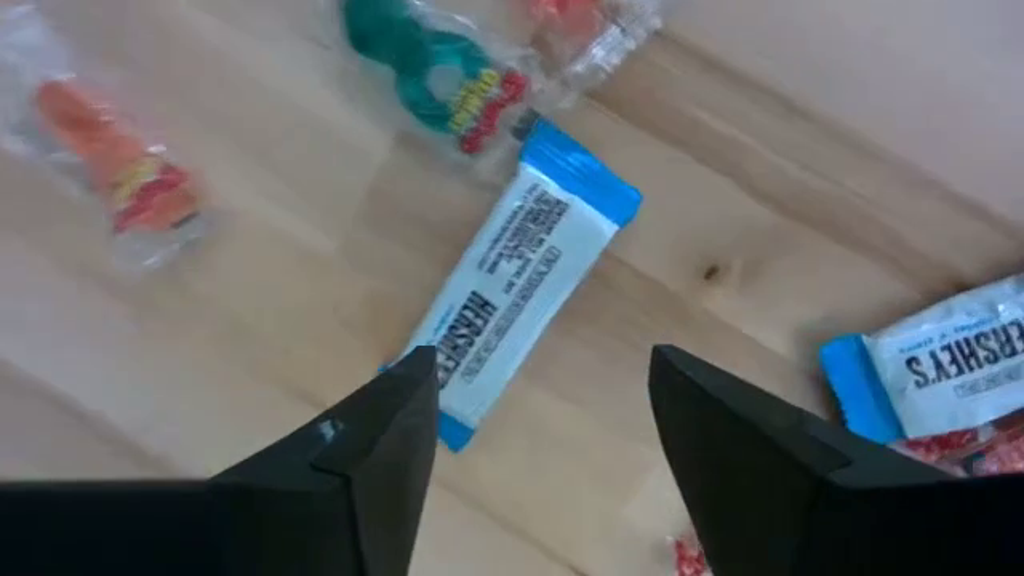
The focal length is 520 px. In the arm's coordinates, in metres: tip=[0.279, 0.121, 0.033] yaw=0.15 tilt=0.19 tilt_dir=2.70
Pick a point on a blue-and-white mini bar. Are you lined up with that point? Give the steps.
Blue-and-white mini bar: at (516, 304)
Spot straight below the gripper: (569, 313)
Gap right in the picture ≈ -0.014 m
Gap up in the picture ≈ 0.005 m
Picture right, in the arm's axes = (cos(yaw), sin(yaw)) = (cos(0.15), sin(0.15)) = (0.989, 0.149)
Picture up, in the arm's axes = (-sin(yaw), cos(yaw)) = (-0.149, 0.989)
Move = gap right · picture right + gap up · picture up = -0.014 · (0.989, 0.149) + 0.005 · (-0.149, 0.989) = (-0.015, 0.003) m
New position = tip + move = (0.279, 0.121) + (-0.015, 0.003) = (0.264, 0.124) m
Distance to move = √((-0.015)² + 0.003²) = 0.015 m
Lined up (within 0.02 m)? 0.015 < 0.02, so yes
